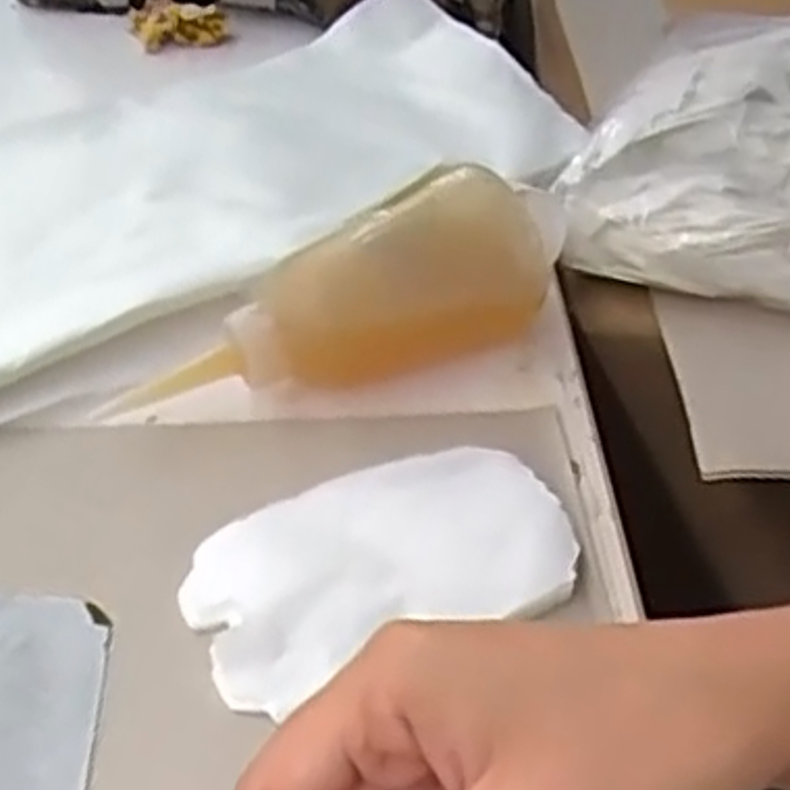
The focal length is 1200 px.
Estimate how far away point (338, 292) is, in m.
0.413
